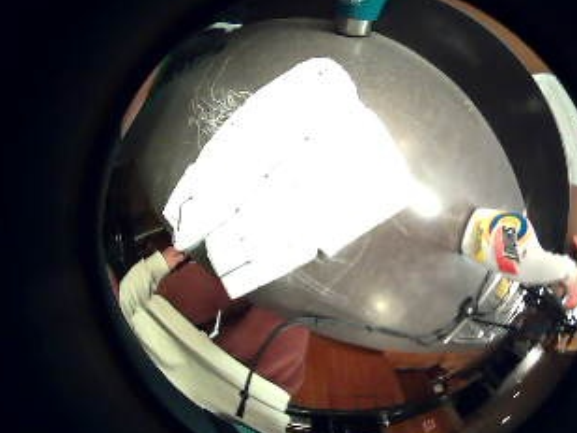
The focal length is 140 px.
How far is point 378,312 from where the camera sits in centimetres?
20.8

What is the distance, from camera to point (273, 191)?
0.713 ft

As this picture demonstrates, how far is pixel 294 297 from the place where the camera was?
0.25m

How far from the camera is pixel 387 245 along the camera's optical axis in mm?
192

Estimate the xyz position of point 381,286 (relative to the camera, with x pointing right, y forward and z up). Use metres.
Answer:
(0.164, 0.201, -0.130)

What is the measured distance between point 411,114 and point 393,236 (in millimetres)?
230

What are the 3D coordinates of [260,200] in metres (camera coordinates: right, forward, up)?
(-0.044, 0.224, 0.025)

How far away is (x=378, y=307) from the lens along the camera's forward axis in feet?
0.68

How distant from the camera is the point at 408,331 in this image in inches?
7.39

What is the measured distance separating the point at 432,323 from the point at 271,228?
45.2 centimetres

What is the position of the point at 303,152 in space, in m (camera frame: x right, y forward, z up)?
(0.019, 0.197, 0.095)

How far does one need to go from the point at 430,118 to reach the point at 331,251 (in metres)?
0.32

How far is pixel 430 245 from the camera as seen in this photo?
0.17 metres

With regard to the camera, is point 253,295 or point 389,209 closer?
point 389,209

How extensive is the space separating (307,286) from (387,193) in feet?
0.70

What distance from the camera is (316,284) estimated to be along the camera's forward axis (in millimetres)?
236

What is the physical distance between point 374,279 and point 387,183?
0.546ft

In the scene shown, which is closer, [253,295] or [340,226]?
[340,226]

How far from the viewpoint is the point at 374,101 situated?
16.9 cm

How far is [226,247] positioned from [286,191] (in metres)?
0.14
